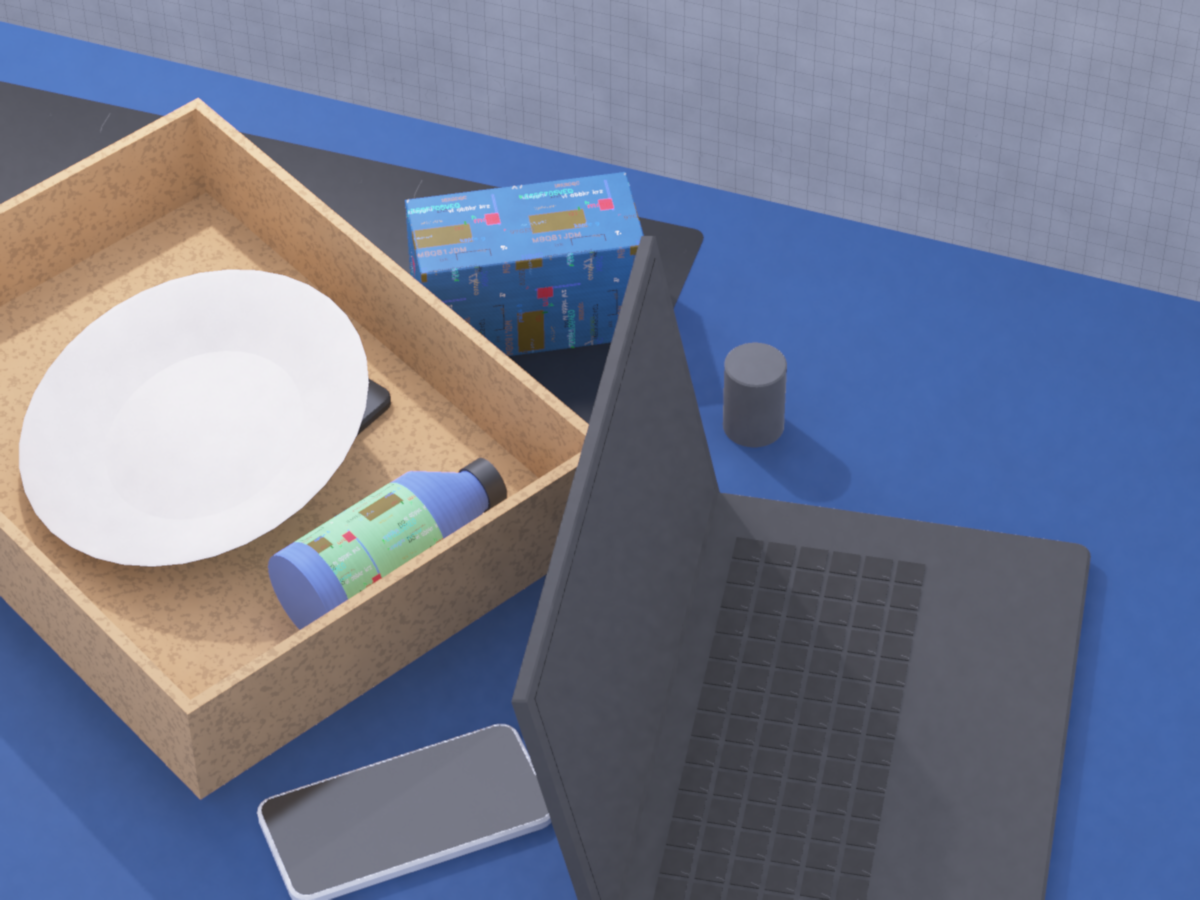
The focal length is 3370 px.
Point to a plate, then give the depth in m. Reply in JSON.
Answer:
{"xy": [193, 417], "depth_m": 2.020}

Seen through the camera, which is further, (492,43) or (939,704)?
(492,43)

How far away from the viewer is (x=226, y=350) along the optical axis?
204.5cm

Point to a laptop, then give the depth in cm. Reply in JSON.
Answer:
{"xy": [784, 673], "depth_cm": 189.7}

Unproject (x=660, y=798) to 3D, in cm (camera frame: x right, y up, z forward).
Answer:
(3.3, -19.0, 183.9)

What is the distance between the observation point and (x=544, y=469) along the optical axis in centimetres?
200.2

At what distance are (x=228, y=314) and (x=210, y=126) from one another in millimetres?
147

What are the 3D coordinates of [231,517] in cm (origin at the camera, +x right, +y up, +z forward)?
(-21.4, -3.9, 196.2)

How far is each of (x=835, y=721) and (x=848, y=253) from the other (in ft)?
1.28

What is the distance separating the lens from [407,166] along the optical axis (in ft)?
7.24

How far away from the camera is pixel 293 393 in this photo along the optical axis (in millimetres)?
2012

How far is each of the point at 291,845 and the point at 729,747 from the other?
9.70 inches

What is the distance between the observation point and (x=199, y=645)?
1.93 m

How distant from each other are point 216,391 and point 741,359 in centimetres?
31.6

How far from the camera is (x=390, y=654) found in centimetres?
190.2

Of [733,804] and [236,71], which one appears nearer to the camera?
[733,804]

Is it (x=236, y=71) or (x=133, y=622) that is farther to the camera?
(x=236, y=71)

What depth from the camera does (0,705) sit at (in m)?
1.90

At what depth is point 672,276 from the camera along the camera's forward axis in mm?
2135
